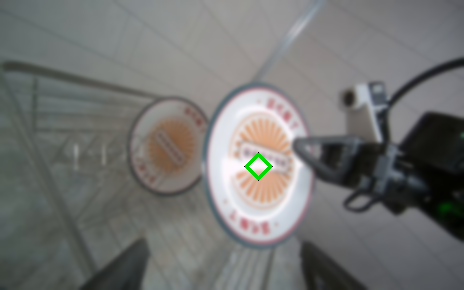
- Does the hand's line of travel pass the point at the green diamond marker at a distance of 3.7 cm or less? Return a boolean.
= false
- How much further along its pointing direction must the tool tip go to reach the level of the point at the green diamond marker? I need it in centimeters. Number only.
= 11.3
